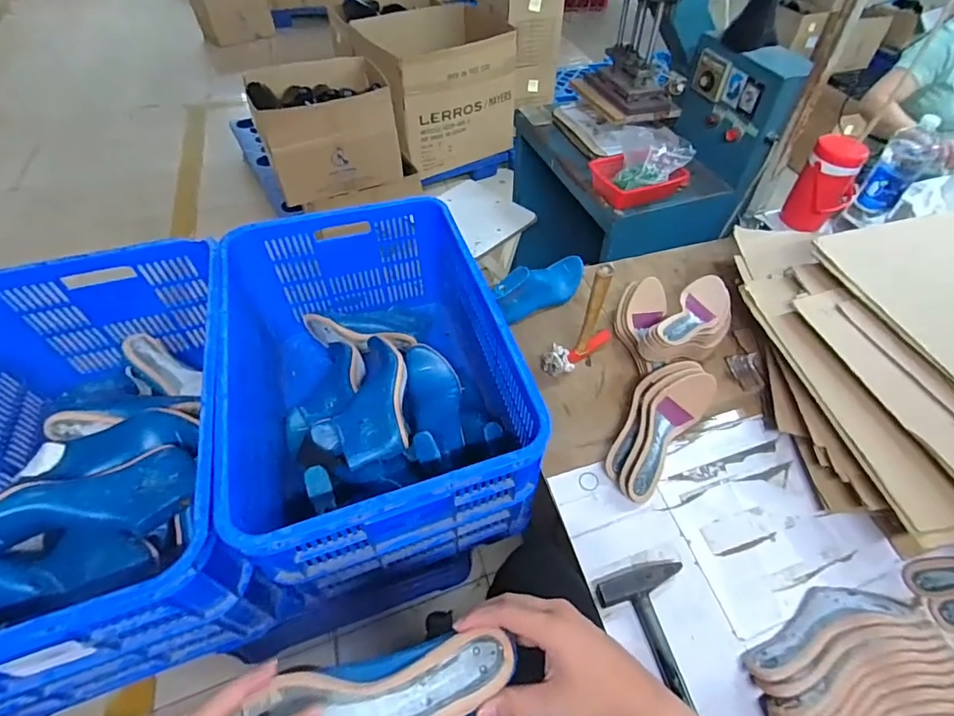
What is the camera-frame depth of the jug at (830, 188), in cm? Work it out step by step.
Edge pixels: (851, 136), (801, 232)
Actual span across the view: about 25.9 cm
Span in the image = sqrt((851 - 801)^2 + (232 - 136)^2) = 108 px
Focal length: about 490 px
Depth = focal length * actual span / span in the image = 490 * 25.9 / 108 = 117.5 cm
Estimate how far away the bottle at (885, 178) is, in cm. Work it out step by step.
Edge pixels: (940, 119), (847, 226)
Actual span across the view: about 30.9 cm
Span in the image = sqrt((940 - 847)^2 + (226 - 119)^2) = 142 px
Depth = focal length * actual span / span in the image = 490 * 30.9 / 142 = 106.6 cm
